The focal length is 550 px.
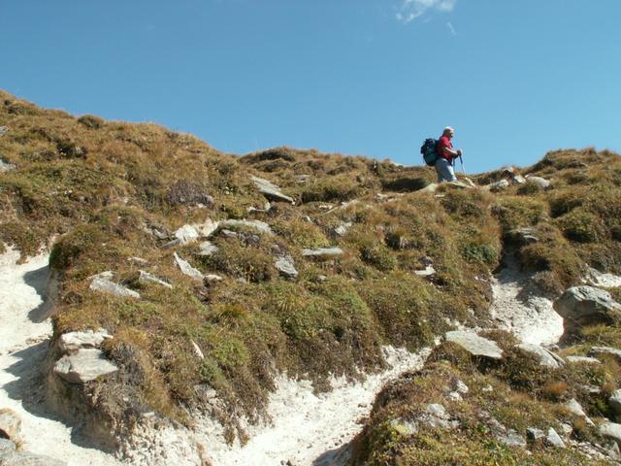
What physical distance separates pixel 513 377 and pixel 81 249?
12432 mm

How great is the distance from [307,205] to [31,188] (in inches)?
464

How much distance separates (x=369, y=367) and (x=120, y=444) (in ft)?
24.3

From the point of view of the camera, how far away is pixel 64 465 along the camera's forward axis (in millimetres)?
8547

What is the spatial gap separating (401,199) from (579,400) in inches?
560

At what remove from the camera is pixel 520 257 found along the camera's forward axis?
2281cm

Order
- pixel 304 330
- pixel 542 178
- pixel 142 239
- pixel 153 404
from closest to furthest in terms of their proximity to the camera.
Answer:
pixel 153 404, pixel 304 330, pixel 142 239, pixel 542 178

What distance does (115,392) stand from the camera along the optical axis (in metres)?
9.99

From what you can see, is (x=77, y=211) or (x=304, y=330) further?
(x=77, y=211)

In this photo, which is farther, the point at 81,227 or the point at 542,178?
the point at 542,178

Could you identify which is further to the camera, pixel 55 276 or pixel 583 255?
pixel 583 255

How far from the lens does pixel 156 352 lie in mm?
11398

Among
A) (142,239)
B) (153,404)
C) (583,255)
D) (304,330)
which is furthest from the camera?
(583,255)

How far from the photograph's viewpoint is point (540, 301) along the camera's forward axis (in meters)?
20.2

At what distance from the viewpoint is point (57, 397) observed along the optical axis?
10320 mm

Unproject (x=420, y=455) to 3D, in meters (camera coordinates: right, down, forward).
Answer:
(1.73, 3.50, 8.69)

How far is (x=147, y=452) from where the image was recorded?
964cm

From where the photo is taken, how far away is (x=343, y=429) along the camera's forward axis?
12.3 m

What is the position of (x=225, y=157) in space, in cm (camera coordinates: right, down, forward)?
(-453, -401, 2948)

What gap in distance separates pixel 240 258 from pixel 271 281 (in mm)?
1269

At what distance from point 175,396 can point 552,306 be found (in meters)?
14.4

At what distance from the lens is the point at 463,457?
8.66 metres

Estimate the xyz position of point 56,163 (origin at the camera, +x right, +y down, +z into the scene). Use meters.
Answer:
(-10.50, -2.87, 22.86)
